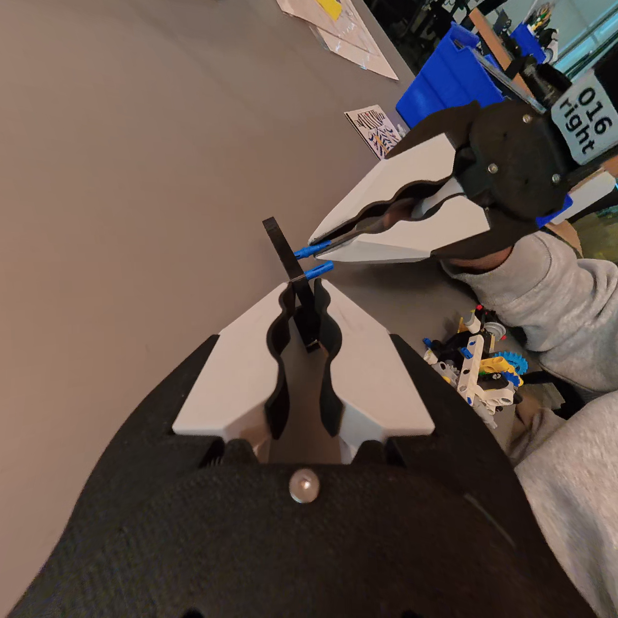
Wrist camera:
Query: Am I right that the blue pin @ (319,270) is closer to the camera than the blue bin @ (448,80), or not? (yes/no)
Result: Yes.
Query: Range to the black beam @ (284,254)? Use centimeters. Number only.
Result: 14.3
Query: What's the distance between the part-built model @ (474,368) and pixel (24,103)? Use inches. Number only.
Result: 12.1
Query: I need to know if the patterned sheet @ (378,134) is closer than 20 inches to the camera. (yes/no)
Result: Yes.
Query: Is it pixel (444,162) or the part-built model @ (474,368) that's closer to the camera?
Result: pixel (444,162)
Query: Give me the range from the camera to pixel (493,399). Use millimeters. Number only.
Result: 177
